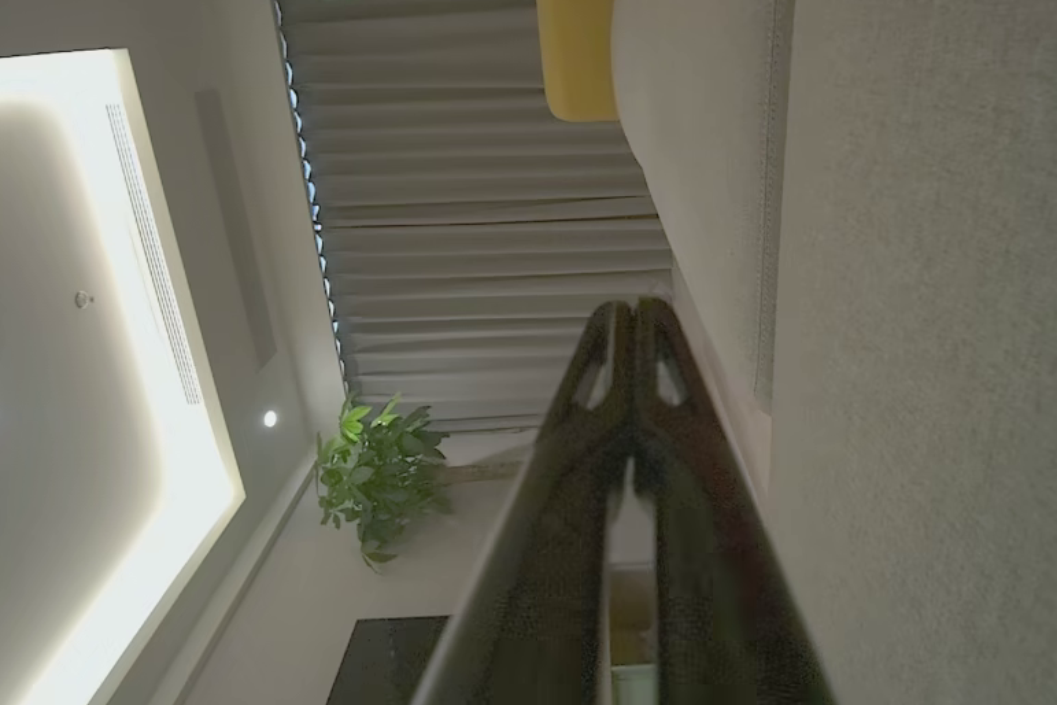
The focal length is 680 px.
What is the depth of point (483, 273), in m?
3.957
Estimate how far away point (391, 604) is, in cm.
301.4
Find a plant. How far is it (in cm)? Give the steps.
Position in the image: (379, 464)
Edge pixels: (317, 490), (439, 475)
Span in the image = √((439 - 317)² + (490 - 475)²) = 123 px
Actual span ≈ 59.6 cm
Depth = focal length · actual span / span in the image = 680 · 59.6 / 123 = 329.5 cm
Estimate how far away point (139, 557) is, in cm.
289.6
